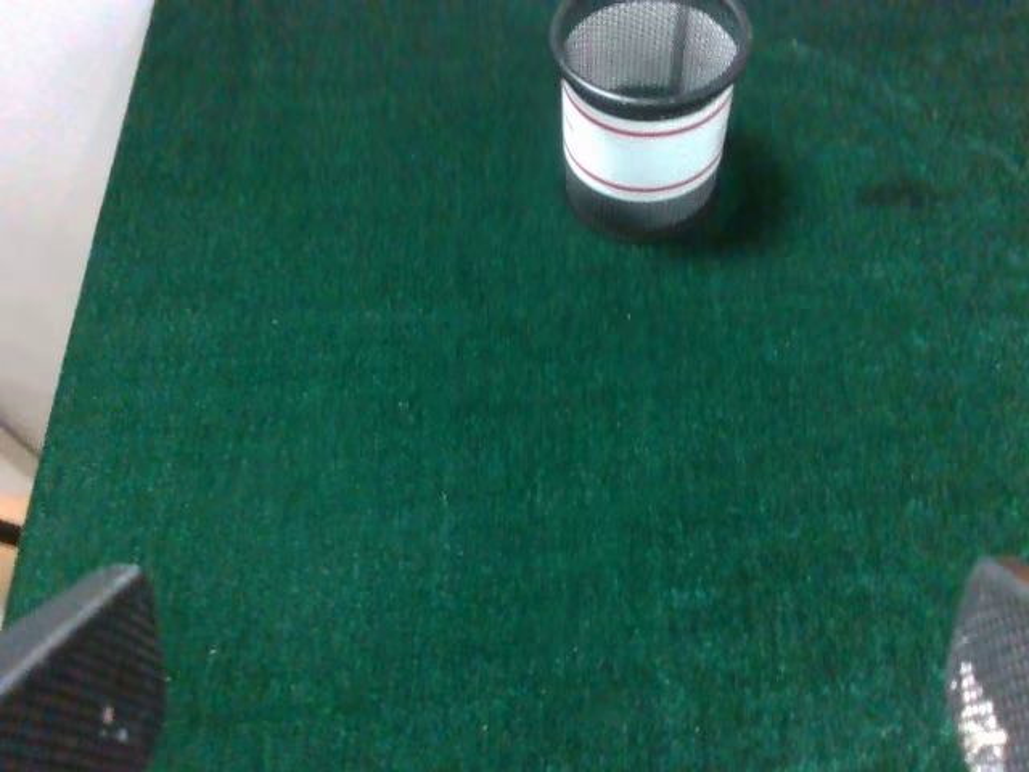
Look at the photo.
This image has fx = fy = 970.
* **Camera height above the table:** 0.402m
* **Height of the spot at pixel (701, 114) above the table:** 0.077m
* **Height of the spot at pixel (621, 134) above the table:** 0.068m
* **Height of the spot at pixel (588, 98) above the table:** 0.087m
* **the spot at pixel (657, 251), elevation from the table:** 0.000m
